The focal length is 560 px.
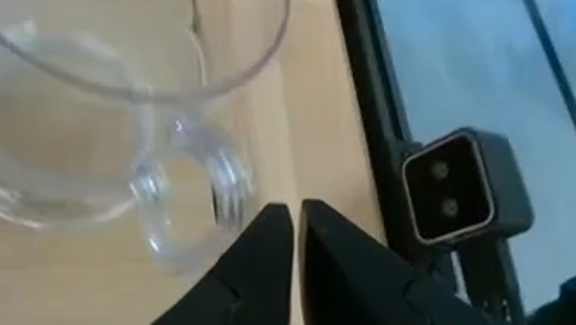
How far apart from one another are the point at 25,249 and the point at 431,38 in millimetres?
1748

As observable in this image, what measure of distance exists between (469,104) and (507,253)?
1567 millimetres

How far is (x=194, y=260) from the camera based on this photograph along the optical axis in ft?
0.576

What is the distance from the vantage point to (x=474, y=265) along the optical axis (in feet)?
0.824

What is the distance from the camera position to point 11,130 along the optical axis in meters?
0.160

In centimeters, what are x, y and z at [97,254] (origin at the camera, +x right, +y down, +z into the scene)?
(-5.6, 2.7, 16.1)

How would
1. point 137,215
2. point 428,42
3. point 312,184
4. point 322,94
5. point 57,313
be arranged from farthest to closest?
point 428,42 > point 322,94 > point 312,184 > point 137,215 > point 57,313

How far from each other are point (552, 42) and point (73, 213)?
2.306 meters

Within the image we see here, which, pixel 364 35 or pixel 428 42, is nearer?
pixel 364 35

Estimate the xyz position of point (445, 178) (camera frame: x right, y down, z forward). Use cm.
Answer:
(7.0, 0.7, 25.9)

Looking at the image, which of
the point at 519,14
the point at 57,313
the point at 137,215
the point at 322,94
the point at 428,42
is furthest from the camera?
the point at 519,14

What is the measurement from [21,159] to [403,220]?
7.02 inches

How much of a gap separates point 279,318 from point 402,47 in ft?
5.524

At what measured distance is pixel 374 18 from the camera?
1.105 feet

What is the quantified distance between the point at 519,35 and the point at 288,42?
1.980 meters

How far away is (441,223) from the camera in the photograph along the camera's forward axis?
25.7 cm

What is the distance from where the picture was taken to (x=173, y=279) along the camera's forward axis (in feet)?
0.559

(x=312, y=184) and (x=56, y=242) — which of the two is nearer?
(x=56, y=242)

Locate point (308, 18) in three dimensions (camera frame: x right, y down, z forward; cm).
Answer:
(1.1, -8.2, 31.6)

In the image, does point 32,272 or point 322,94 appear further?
point 322,94

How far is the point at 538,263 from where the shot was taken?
5.324 ft

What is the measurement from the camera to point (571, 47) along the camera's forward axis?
2214 mm

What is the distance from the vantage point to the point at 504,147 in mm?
259
